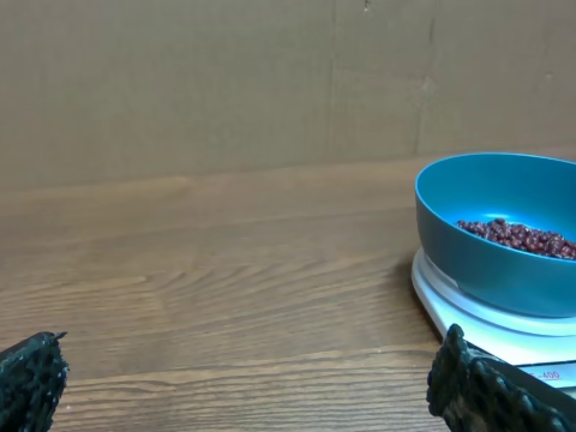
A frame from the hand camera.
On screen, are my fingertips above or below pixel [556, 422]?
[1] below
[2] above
2

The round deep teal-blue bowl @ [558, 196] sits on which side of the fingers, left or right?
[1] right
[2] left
1

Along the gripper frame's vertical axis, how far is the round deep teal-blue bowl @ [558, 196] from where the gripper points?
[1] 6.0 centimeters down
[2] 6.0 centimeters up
1

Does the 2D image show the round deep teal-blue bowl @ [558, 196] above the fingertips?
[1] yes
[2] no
1

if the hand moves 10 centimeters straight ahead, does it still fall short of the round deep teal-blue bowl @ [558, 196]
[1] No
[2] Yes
2

